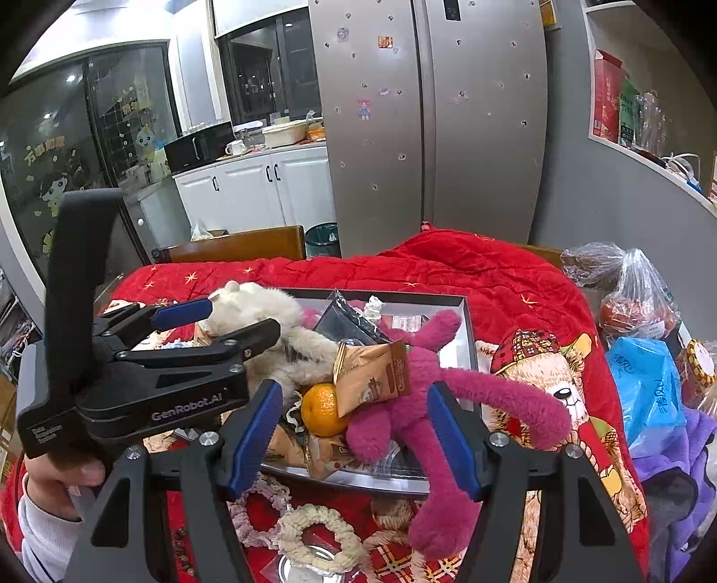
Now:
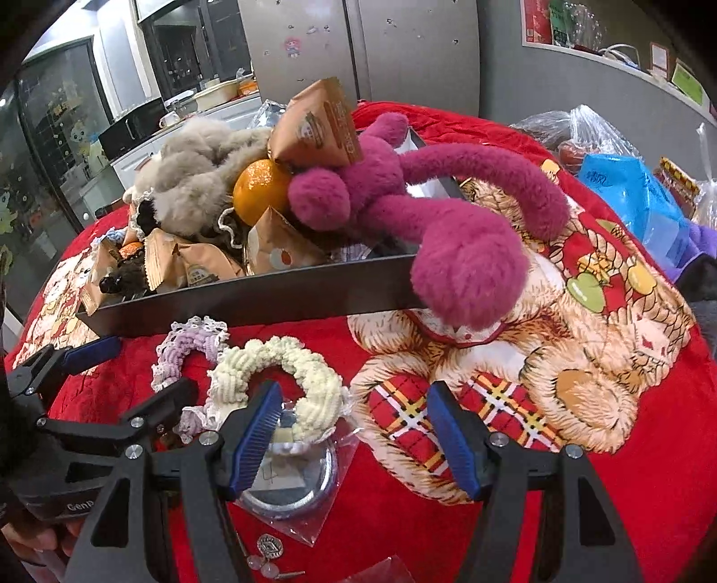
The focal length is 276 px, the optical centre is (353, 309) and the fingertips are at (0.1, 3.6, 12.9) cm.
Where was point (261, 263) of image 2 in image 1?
[320, 467]
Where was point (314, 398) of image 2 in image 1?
[348, 555]
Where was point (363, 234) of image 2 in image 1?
[396, 439]
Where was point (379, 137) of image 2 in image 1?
[430, 348]
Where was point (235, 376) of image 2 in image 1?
[296, 529]
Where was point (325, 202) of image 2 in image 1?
[371, 457]
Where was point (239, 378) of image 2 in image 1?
[298, 530]
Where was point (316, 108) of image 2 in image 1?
[379, 374]
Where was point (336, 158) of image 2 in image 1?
[388, 398]
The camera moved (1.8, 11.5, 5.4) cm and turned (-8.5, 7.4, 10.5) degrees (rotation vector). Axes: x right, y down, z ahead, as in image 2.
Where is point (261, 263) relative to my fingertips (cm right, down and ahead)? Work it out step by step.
In image 1: (320, 467)
Lens distortion: too large to triangulate
Depth by eye ≈ 13.6 cm
Right of the camera ≈ -4.7 cm
Down from the camera ≈ -2.4 cm
Offset = (right, down, depth) - fingertips = (-4.7, -2.4, 13.6) - (0.1, 3.6, 12.9) = (-4.8, -6.0, 0.7) cm
Between the fingers? no
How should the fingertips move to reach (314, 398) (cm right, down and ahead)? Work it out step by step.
In image 1: (348, 555)
Lens distortion: too large to triangulate
Depth by eye ≈ 10.8 cm
Right of the camera = (x - centre x) * depth / focal length = (314 - 353) * 10.8 / 276 = -1.5 cm
Down from the camera = (y - centre y) * depth / focal length = (398 - 309) * 10.8 / 276 = 3.5 cm
Offset = (right, down, depth) - fingertips = (-1.5, 3.5, 10.8) - (0.1, 3.6, 12.9) = (-1.6, -0.1, -2.1) cm
Between the fingers? yes
